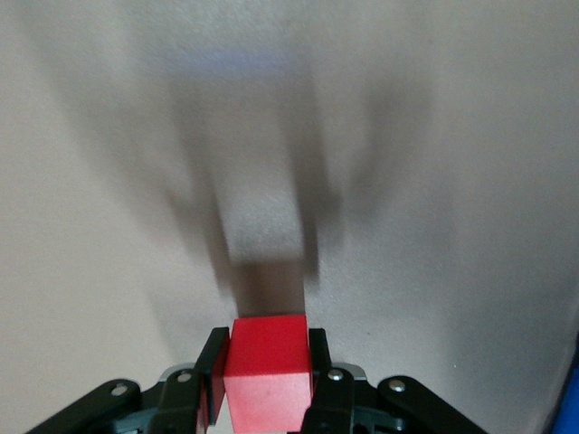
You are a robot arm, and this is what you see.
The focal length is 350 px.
Input: Guess how far the point at 32,127 is from the lens. Tell me briefly.
Output: The camera sees the point at 32,127 at a depth of 137 mm.
Input: Guess how far the point at 522,344 is from the lens. Tell me briefly.
Output: The camera sees the point at 522,344 at a depth of 203 mm.
Input: Guess how far the point at 546,120 is from the lens. Tell me briefly.
Output: The camera sees the point at 546,120 at a depth of 145 mm.
Input: Guess how far the point at 112,274 is from the lens. Tell me briefly.
Output: The camera sees the point at 112,274 at a depth of 168 mm.
Input: Guess how far the point at 68,420 is from the lens. Tell me briefly.
Output: The camera sees the point at 68,420 at a depth of 95 mm.
